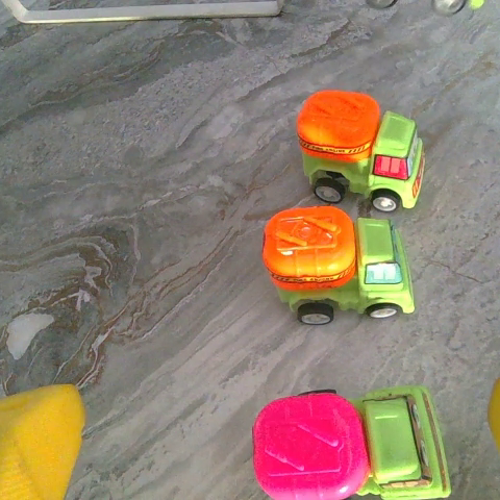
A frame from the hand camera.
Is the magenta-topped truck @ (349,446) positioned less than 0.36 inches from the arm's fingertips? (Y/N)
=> N.
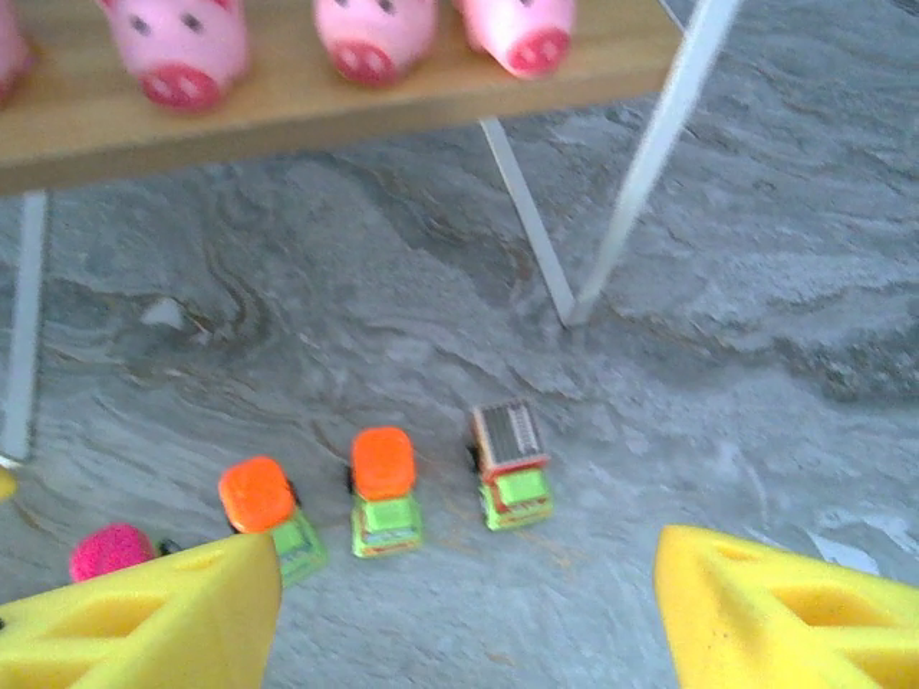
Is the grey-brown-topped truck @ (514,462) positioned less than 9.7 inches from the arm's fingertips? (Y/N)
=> Y.
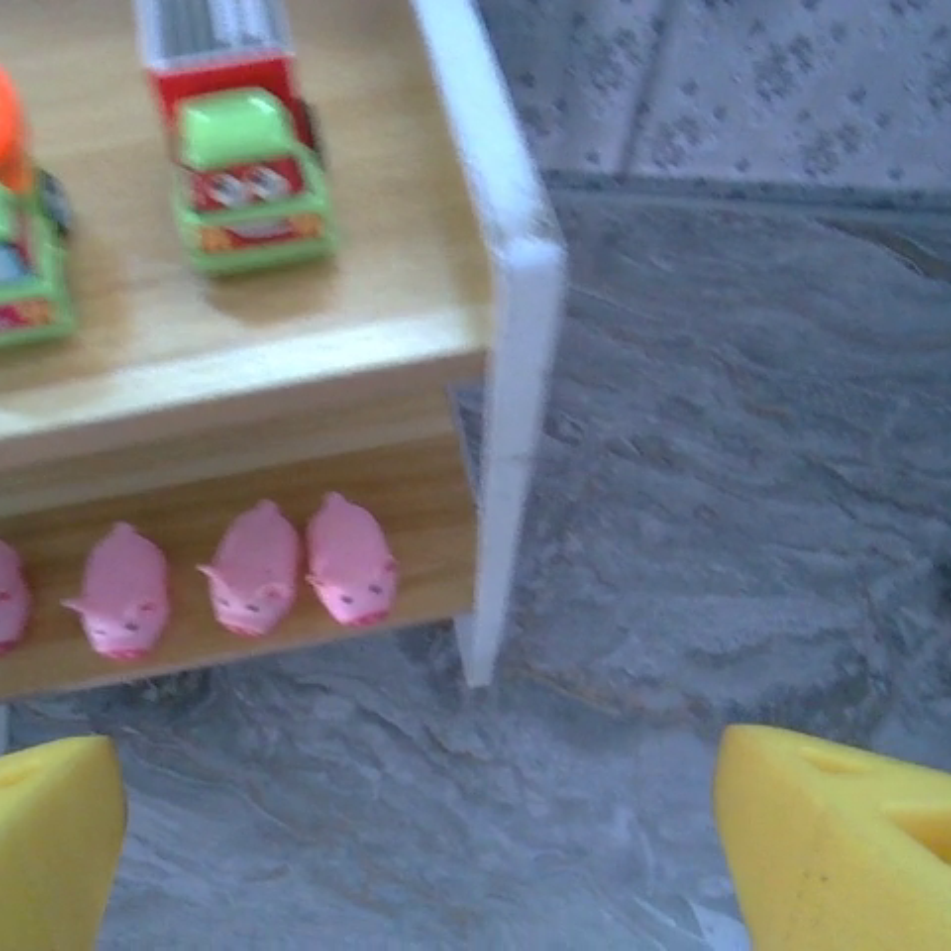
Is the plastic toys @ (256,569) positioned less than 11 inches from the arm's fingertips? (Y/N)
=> Y.
